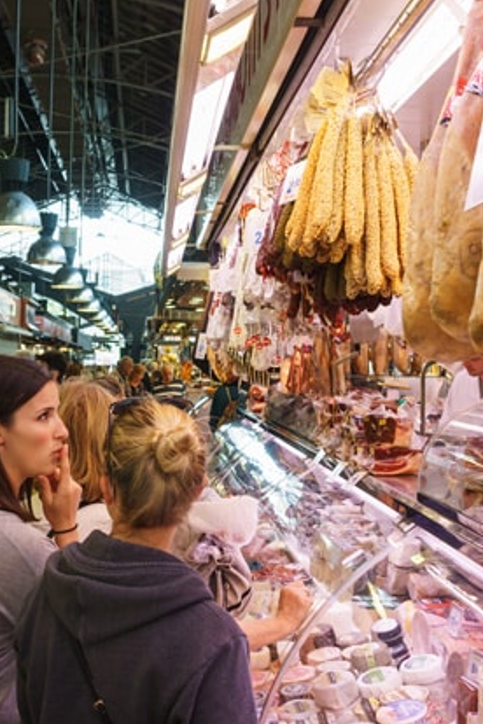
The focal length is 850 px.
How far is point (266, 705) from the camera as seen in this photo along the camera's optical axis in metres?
2.10

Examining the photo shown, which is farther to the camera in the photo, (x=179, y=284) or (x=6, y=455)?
(x=179, y=284)

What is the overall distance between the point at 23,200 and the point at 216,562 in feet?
24.1

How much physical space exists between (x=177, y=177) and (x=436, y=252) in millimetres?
4496

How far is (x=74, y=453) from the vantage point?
10.4ft

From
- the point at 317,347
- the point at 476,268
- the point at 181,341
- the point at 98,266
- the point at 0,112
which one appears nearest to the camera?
the point at 476,268

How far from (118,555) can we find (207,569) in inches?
35.7

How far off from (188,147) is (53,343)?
2042 cm

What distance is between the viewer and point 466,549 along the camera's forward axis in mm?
2046

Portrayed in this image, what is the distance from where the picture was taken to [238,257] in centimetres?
419

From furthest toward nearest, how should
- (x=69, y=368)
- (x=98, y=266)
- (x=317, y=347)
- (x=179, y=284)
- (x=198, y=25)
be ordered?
(x=98, y=266) → (x=179, y=284) → (x=69, y=368) → (x=317, y=347) → (x=198, y=25)

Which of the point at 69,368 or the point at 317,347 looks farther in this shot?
the point at 69,368

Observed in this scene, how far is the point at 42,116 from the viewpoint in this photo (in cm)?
1440

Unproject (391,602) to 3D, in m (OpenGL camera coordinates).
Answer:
(0.42, -0.69, -2.48)

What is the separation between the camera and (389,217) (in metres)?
2.24

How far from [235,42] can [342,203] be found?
116 cm

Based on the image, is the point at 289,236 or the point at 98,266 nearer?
the point at 289,236

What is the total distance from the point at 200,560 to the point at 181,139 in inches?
106

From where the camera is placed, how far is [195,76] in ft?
10.9

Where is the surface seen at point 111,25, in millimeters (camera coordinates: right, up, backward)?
(-2393, 6140, -15456)

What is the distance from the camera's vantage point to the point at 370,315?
360cm

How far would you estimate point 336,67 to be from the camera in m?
2.89

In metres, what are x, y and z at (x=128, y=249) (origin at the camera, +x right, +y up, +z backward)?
(-5.81, 5.77, -43.27)
